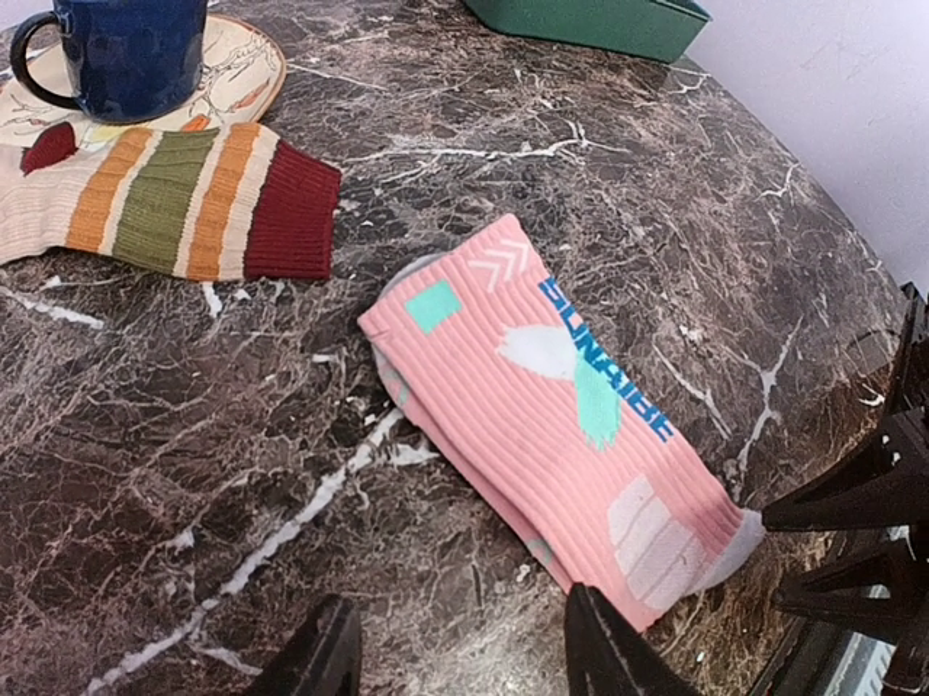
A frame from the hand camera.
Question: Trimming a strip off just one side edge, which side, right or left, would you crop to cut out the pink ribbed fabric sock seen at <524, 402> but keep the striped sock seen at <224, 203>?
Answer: right

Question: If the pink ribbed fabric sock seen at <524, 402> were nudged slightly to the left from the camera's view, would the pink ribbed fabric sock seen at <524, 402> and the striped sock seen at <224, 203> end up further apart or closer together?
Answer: closer together

